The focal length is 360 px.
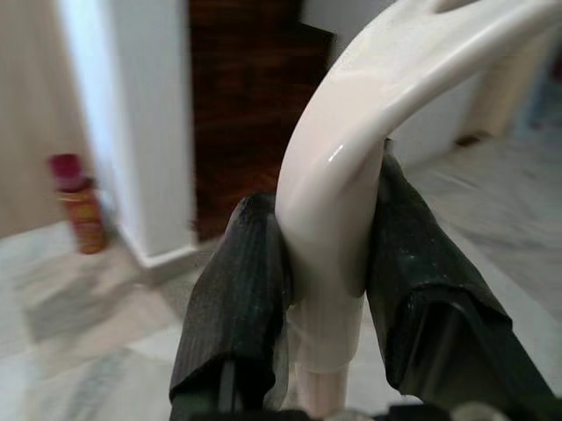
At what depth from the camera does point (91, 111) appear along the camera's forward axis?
99.9cm

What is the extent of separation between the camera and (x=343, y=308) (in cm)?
8.5

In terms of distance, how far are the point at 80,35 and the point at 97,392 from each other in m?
0.832

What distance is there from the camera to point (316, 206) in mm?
64

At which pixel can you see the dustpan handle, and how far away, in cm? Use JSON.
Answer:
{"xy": [350, 202], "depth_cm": 6.4}

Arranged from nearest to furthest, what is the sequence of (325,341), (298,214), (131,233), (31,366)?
1. (298,214)
2. (325,341)
3. (31,366)
4. (131,233)

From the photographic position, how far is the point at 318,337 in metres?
0.092

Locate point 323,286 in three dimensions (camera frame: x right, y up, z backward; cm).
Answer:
(0.9, -1.8, -7.7)

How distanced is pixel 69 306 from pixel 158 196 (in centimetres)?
38.9

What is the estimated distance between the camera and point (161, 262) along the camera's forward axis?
3.184 ft

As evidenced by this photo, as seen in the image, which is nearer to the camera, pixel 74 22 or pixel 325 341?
pixel 325 341

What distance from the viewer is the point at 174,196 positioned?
90.0 centimetres

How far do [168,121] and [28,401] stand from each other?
67.6 cm

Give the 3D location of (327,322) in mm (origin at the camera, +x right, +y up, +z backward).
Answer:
(11, -29, -88)

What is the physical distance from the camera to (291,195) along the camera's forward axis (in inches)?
2.68

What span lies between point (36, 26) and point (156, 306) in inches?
30.33

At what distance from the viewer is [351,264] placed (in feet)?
0.241
